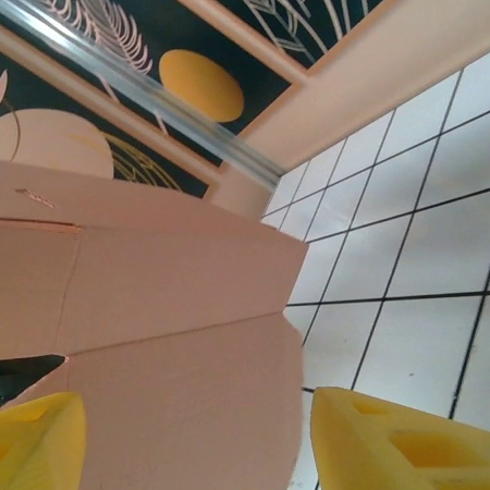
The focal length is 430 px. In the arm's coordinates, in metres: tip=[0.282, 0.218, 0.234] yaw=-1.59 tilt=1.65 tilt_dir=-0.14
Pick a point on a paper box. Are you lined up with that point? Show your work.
Paper box: pixel (2, 259)
Going straight down, the gripper lands at: (196, 412)
Offset right in the image ≈ -0.002 m
Offset up in the image ≈ 0.021 m
Image right, in the arm's axes = (cos(yaw), sin(yaw)) = (cos(-1.59), sin(-1.59)) = (-0.019, -1.000)
Image up, in the arm's axes = (-sin(yaw), cos(yaw)) = (1.000, -0.019)
Move = offset right · image right + offset up · image up = -0.002 · (-0.019, -1.000) + 0.021 · (1.000, -0.019) = (0.021, 0.002) m
New position = tip + move = (0.282, 0.218) + (0.021, 0.002) = (0.303, 0.220) m
Length of the move = √(0.021² + 0.002²) = 0.021 m
Lined up (within 0.02 m)? 0.021 ≥ 0.02, so no
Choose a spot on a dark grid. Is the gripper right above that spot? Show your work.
Dark grid: pixel (484, 293)
Going straight down, the gripper lands at: (196, 412)
Offset right in the image ≈ 0.068 m
Offset up in the image ≈ 0.210 m
Image right, in the arm's axes = (cos(yaw), sin(yaw)) = (cos(-1.59), sin(-1.59)) = (-0.019, -1.000)
Image up, in the arm's axes = (-sin(yaw), cos(yaw)) = (1.000, -0.019)
Move = offset right · image right + offset up · image up = 0.068 · (-0.019, -1.000) + 0.210 · (1.000, -0.019) = (0.209, -0.072) m
New position = tip + move = (0.282, 0.218) + (0.209, -0.072) = (0.491, 0.146) m
Length of the move = √(0.209² + (-0.072)²) = 0.221 m
Lined up (within 0.02 m)? 0.221 ≥ 0.02, so no
